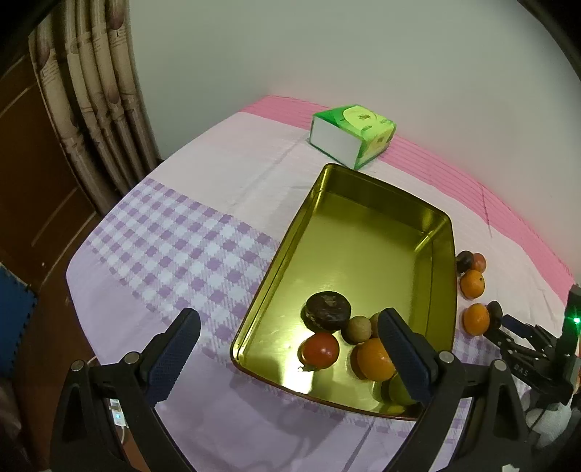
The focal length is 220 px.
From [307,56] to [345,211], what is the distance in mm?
400

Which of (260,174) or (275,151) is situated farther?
(275,151)

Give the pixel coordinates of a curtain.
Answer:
(101, 119)

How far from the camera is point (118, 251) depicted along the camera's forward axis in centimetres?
21.4

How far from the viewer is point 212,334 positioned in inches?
7.16

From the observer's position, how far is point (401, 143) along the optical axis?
15.89 inches

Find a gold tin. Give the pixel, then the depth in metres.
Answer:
[367, 232], 0.258 metres

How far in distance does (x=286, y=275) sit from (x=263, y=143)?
236 mm

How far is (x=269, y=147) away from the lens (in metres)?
0.34

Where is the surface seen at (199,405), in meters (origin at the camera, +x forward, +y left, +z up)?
(0.146, 0.077, -0.136)

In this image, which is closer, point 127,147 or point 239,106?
point 239,106

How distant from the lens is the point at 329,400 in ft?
0.52

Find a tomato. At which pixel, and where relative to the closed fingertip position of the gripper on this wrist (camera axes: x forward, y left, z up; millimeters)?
[319,349], offset (30, -24, -45)

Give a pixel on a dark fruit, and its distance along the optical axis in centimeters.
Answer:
[327,314], 17.4 centimeters

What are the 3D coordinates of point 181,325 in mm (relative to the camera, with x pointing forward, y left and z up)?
(85, 47, -34)

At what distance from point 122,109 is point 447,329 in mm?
1174

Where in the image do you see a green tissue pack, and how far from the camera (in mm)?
(354, 135), 282 mm

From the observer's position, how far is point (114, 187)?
31.66 inches

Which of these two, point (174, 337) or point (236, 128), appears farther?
point (236, 128)

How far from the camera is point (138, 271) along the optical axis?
20.5 centimetres

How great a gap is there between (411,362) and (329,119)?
32.8cm

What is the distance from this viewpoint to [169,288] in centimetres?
20.0
